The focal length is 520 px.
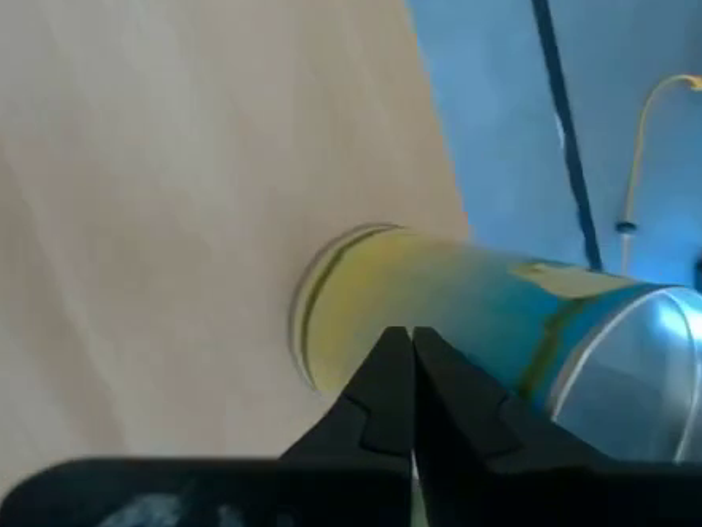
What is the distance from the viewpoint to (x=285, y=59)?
150mm

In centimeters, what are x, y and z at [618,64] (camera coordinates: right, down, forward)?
(90.2, -67.1, 173.6)

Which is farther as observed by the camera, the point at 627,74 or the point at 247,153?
the point at 627,74

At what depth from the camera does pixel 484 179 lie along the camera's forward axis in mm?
1522

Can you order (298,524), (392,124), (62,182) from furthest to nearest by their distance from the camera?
(392,124) → (62,182) → (298,524)

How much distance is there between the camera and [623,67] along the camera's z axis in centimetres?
174.7

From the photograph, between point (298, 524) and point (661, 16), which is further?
point (661, 16)

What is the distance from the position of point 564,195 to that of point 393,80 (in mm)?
1700

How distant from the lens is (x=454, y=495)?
0.228 feet

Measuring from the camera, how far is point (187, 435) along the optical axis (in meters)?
0.155

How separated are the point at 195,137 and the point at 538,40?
1639 millimetres

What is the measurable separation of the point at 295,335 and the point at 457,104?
4.493 ft

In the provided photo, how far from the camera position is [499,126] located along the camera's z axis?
151.2 centimetres

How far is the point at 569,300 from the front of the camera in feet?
0.344

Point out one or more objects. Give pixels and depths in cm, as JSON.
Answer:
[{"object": "yellow-labelled can", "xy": [513, 333], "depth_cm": 10.5}]

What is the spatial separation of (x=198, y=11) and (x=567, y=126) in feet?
5.687

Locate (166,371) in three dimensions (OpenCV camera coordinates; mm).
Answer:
(-53, 31, 149)

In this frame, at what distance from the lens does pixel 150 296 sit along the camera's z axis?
0.468ft
